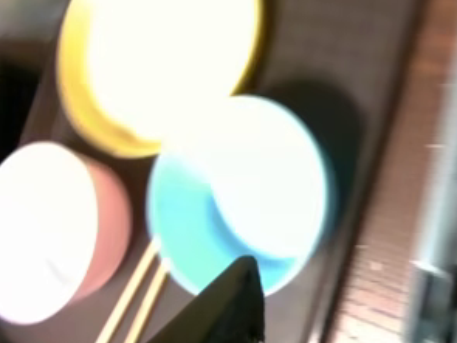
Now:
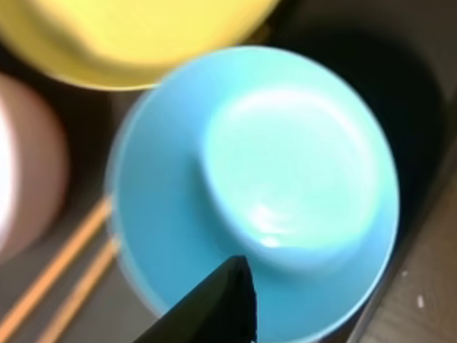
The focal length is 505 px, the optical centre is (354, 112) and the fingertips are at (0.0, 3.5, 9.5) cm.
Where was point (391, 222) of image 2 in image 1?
[328, 207]
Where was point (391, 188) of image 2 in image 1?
[327, 183]
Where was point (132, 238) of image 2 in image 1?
[173, 257]
